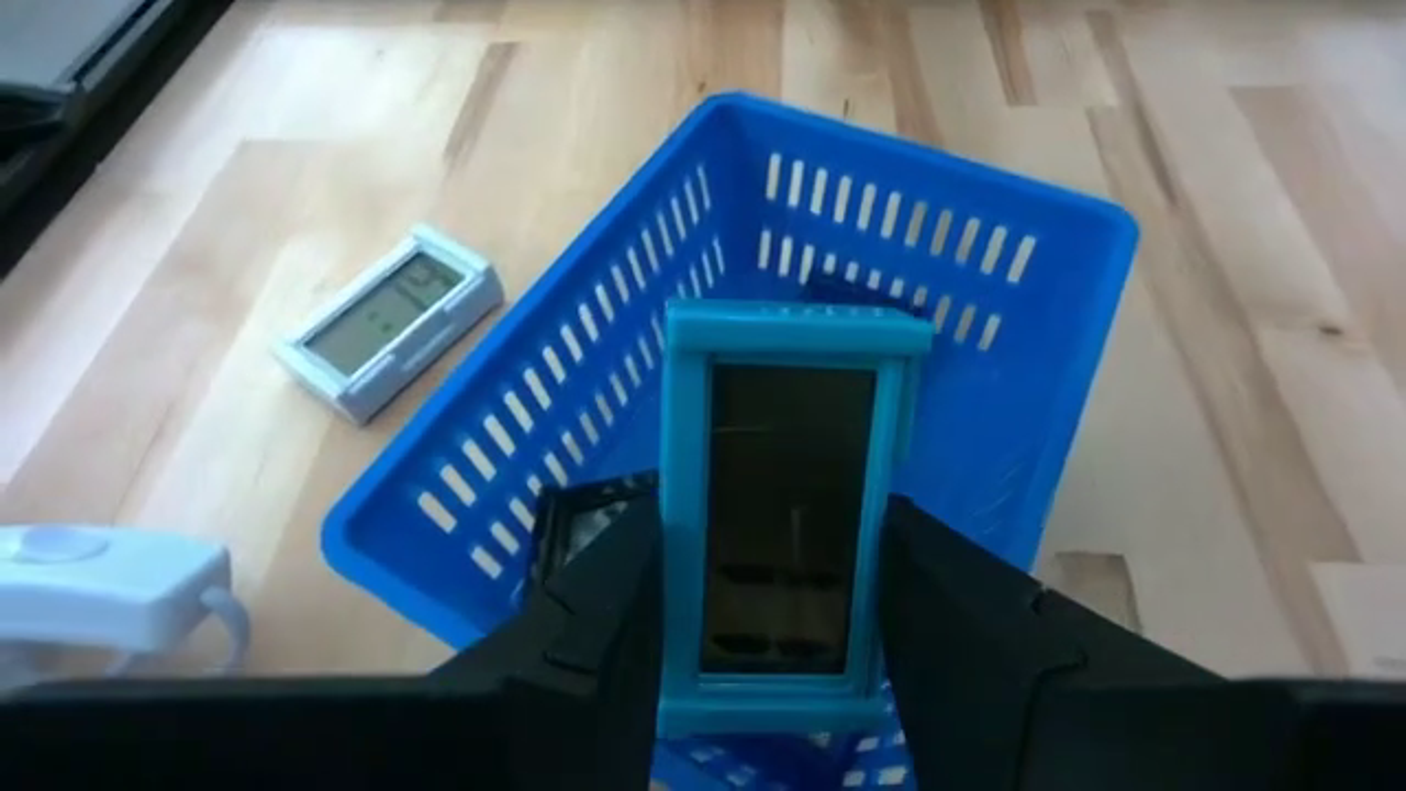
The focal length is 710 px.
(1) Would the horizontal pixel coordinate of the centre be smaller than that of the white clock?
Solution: no
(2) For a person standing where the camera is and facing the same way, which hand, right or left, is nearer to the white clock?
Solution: left
